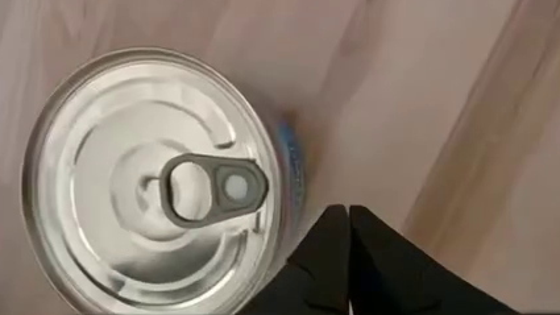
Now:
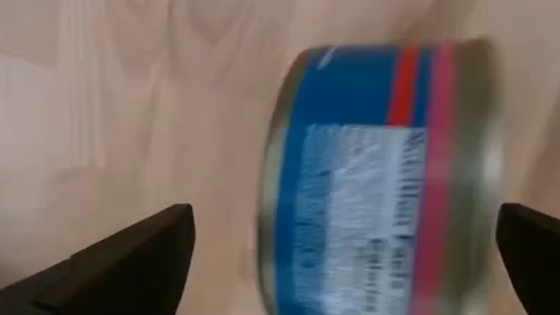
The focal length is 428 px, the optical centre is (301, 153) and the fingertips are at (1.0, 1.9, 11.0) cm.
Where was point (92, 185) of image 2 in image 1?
out of view
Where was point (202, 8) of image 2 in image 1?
[122, 48]
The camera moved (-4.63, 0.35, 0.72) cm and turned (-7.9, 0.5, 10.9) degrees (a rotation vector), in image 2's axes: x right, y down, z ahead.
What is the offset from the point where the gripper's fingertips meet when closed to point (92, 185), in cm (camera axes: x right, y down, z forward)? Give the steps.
Same point in image 1: out of view, so can't triangulate
Depth ~ 19.0 cm
Right of the camera = (x - centre x) * depth / focal length = (92 - 301) * 19.0 / 428 = -9.3 cm
Down from the camera = (y - centre y) * depth / focal length = (185 - 153) * 19.0 / 428 = 1.4 cm
From the fingertips = (right, down, depth) - fingertips = (-9.3, 1.4, 19.0) - (1.0, 1.9, 11.0) = (-10.3, -0.5, 8.0) cm
Between the fingers? no
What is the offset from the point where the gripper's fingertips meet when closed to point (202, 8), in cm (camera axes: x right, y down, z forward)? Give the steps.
Same point in image 1: (122, 48)
Lens distortion: small
Without the rotation = (122, 48) rotated by (7.9, -0.5, -10.9) degrees = (87, 21)
Shift in x = 87 - 202 = -115 px
Pixels from centre = 87 - 301 = -214 px
Depth = (focal length * move right - pixels from centre * move ahead) / shift = (428 * (-4.63) - (-214) * 0.72) / (-115) = (-1981.64 - (-154.08)) / (-115) = -1827.56 / (-115) = 15.9 cm
Right of the camera = (x - centre x) * depth / focal length = (202 - 301) * 15.9 / 428 = -3.7 cm
Down from the camera = (y - centre y) * depth / focal length = (8 - 153) * 15.9 / 428 = -5.4 cm
From the fingertips = (right, down, depth) - fingertips = (-3.7, -5.4, 15.9) - (1.0, 1.9, 11.0) = (-4.7, -7.3, 4.9) cm
Between the fingers? no
